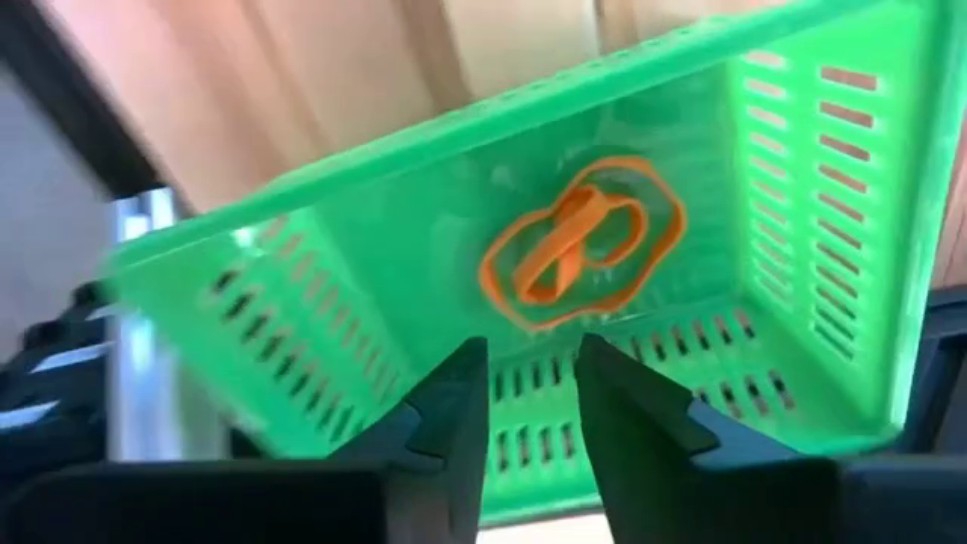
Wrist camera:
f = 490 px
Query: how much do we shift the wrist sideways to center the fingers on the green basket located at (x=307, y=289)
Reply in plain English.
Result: The arm's lateral step to align the jaws with the green basket is 2.6 inches to the left.
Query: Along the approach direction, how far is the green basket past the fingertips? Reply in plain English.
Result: Moving straight along its axis, the tool tip reaches the level of the green basket after 1.5 inches.
